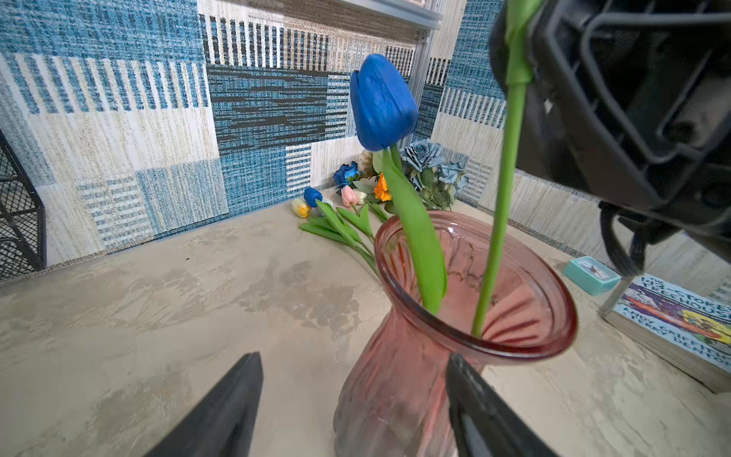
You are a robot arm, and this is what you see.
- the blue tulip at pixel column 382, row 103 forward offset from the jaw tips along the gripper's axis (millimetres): 68
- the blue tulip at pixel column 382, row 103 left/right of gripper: right
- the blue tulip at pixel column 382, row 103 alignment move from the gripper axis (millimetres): 16 to the right, 80 up
